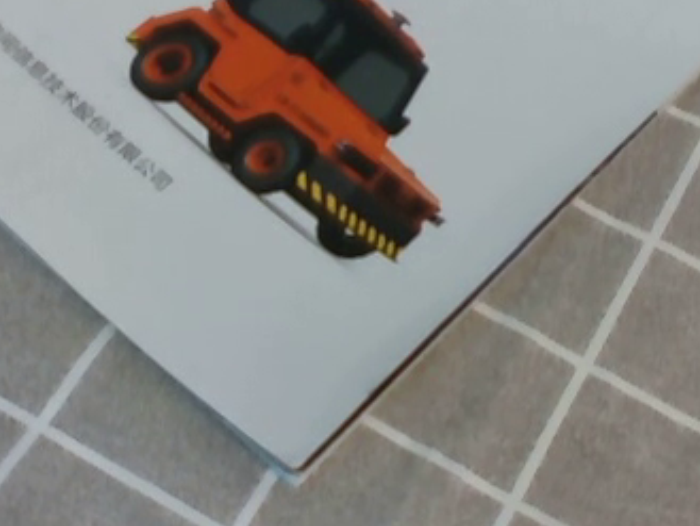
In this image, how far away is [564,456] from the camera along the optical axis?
0.290m

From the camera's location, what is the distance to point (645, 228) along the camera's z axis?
32.2cm

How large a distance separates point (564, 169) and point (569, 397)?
0.060 metres

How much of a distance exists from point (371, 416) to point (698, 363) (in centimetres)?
8.1

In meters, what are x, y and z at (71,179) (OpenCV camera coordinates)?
(-0.065, -0.019, 0.302)

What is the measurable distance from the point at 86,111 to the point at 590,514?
0.151 m

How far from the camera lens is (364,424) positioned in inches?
11.27

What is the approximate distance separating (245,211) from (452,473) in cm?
7.8

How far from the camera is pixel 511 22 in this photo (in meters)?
0.344

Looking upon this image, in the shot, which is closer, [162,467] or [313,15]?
[162,467]

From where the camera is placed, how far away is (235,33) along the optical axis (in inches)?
12.94

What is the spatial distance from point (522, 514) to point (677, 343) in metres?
0.060

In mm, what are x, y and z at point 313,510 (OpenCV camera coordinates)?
(-8, 53, 275)

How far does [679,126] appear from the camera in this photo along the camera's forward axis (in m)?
0.338

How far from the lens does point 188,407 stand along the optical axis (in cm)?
28.1

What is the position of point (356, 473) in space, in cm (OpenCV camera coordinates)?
(0.1, 4.6, 28.0)

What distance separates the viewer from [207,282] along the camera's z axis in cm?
29.4

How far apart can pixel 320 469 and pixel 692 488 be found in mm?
85

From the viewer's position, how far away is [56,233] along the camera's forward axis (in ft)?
0.968

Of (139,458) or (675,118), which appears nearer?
(139,458)

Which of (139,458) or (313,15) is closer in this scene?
(139,458)
